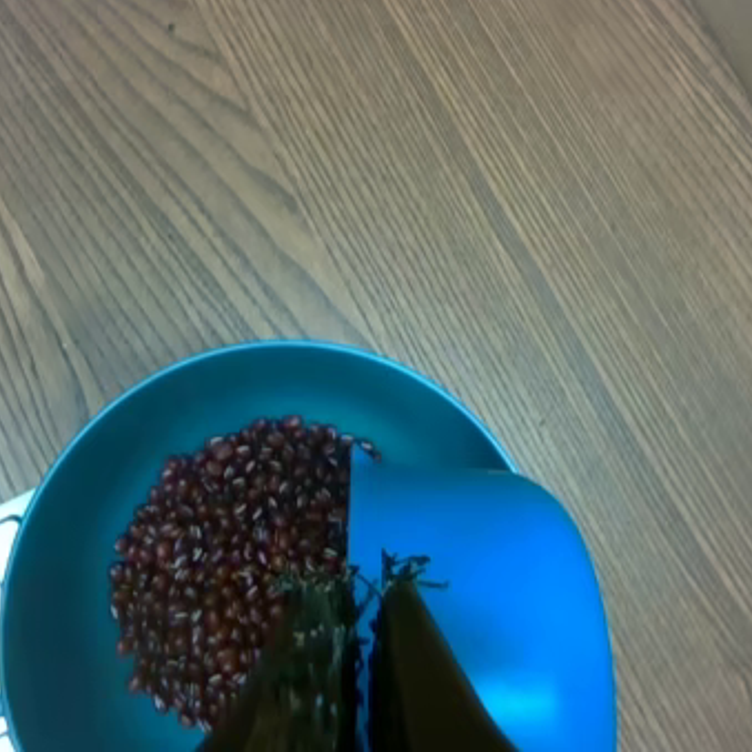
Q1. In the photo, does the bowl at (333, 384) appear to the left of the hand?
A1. yes

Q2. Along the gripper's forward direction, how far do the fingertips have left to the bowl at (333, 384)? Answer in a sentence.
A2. In the pointing direction, the distance still to close between the jaws and the bowl at (333, 384) is 6.1in.

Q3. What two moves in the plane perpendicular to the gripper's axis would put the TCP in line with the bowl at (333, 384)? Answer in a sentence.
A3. To center the bowl at (333, 384) on the tool axis, the gripper moves 0.6in left and 1.8in down.

